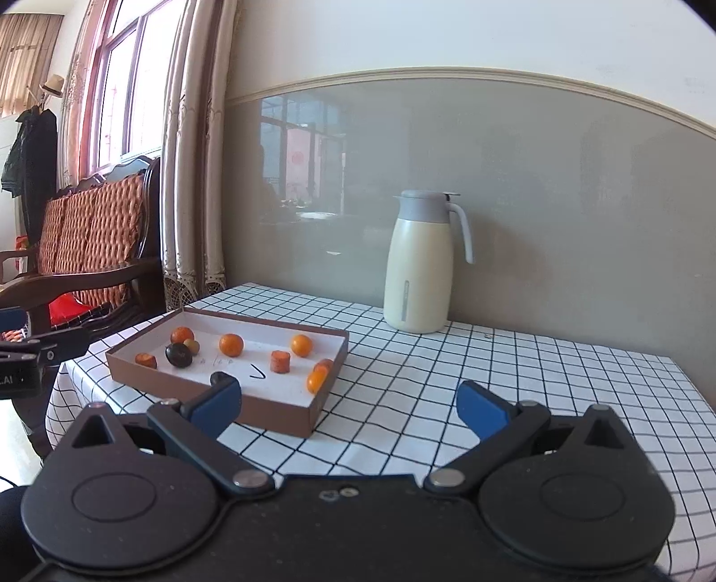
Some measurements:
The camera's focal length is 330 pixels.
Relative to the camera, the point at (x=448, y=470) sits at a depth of 6 cm.
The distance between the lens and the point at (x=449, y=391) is 45 cm.
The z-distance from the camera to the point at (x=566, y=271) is 59 cm.
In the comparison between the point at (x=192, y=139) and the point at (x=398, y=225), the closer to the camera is the point at (x=398, y=225).
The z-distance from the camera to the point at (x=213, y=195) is 84 cm.
